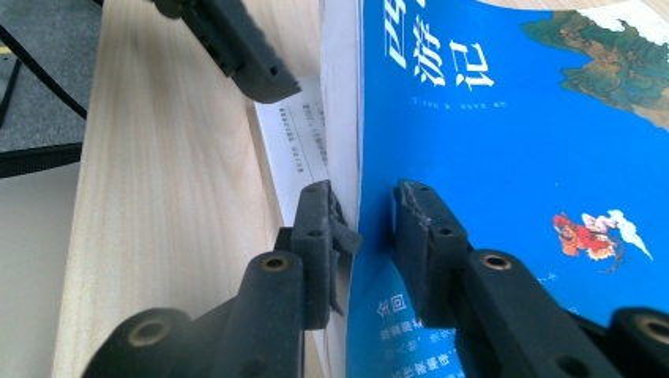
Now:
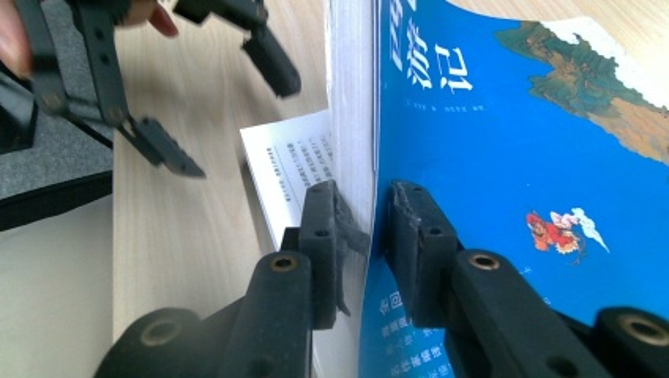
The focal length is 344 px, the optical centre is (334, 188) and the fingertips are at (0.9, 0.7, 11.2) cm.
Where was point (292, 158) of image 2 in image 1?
[308, 121]
